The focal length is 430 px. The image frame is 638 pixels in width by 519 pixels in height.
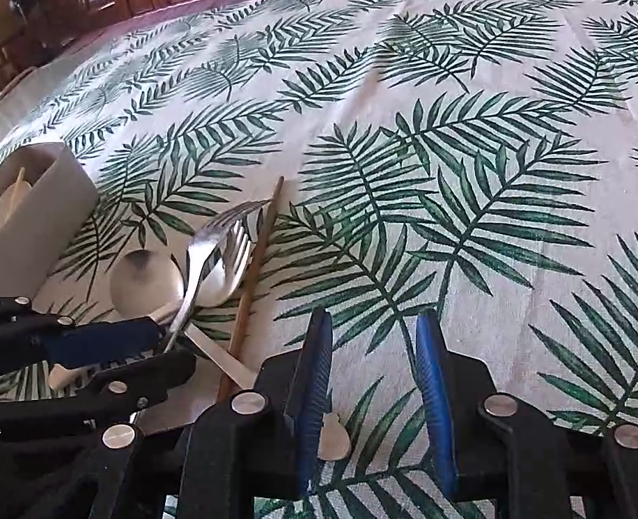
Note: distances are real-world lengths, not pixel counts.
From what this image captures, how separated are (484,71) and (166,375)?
0.29 meters

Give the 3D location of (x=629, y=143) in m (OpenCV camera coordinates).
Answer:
(0.182, -0.065, 0.198)

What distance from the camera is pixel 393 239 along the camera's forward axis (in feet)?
0.68

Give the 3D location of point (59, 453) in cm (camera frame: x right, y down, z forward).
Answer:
(-7.9, 6.0, 10.2)

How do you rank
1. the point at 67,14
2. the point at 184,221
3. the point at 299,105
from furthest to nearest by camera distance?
the point at 67,14, the point at 299,105, the point at 184,221

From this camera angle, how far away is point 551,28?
0.30 metres

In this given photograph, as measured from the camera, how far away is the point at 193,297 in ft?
0.68

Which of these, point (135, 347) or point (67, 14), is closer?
point (135, 347)

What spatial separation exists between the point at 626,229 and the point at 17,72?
2067 millimetres

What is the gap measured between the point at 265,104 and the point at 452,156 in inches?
6.57

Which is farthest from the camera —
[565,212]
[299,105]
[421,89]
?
[299,105]

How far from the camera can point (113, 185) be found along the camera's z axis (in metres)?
0.32

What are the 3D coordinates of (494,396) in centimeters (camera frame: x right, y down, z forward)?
(3.5, 2.9, 8.0)

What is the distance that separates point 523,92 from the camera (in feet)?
0.83

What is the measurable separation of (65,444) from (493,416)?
0.397 ft

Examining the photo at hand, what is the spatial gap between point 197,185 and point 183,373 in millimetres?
144

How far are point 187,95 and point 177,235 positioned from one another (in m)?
0.20

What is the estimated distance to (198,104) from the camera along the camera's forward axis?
0.37m

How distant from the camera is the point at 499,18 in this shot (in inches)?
13.24

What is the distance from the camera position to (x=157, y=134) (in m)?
0.35

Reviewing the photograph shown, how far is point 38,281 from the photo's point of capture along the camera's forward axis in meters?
0.26

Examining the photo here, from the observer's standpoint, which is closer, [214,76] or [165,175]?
[165,175]

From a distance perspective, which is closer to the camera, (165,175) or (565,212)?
(565,212)
